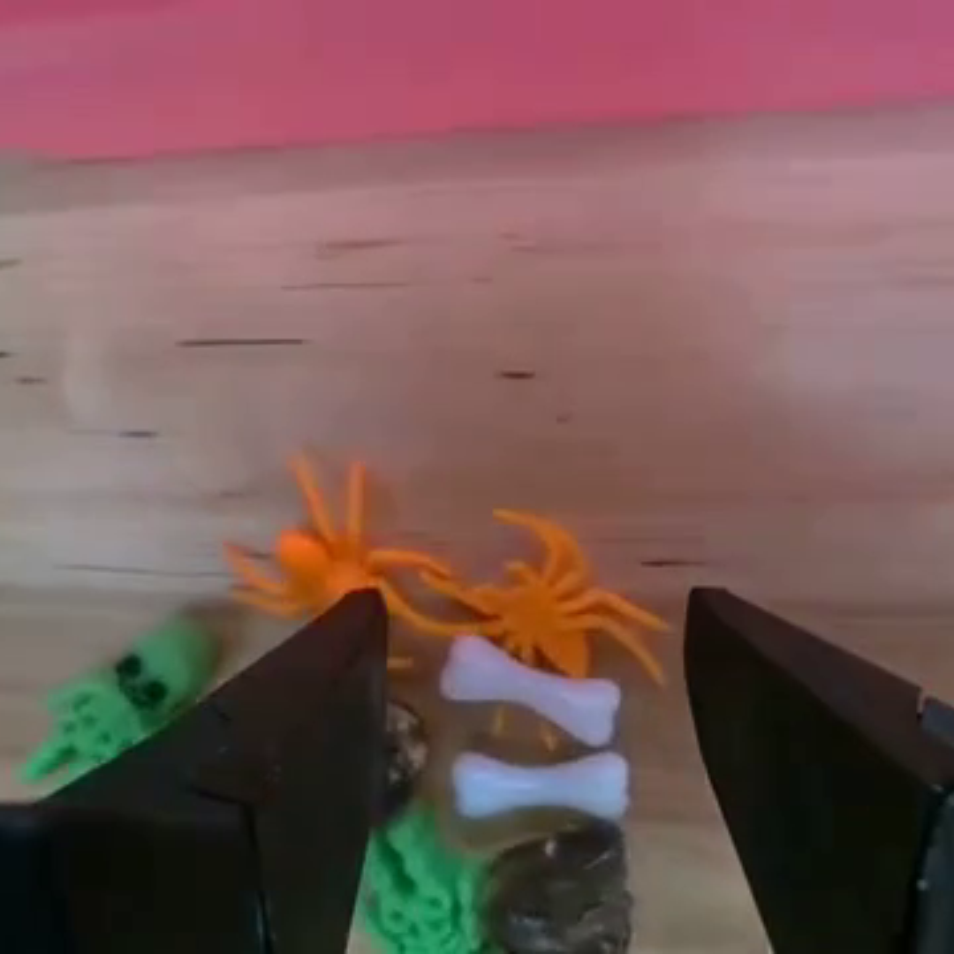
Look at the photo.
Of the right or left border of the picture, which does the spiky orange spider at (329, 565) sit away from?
Right.

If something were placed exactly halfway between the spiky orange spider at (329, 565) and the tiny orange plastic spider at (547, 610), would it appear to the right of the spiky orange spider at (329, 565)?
Yes.

